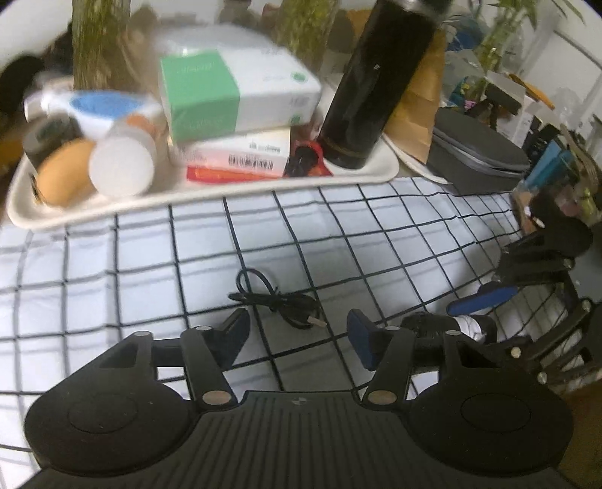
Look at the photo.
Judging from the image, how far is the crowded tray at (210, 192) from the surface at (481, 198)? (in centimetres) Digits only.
38.6

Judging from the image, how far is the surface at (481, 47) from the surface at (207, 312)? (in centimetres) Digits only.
71.7

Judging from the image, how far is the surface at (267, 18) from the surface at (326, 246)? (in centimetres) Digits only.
62.2

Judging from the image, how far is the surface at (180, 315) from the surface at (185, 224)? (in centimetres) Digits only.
7.4

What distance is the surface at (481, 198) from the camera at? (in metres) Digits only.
0.361

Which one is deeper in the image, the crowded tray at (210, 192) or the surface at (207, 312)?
crowded tray at (210, 192)

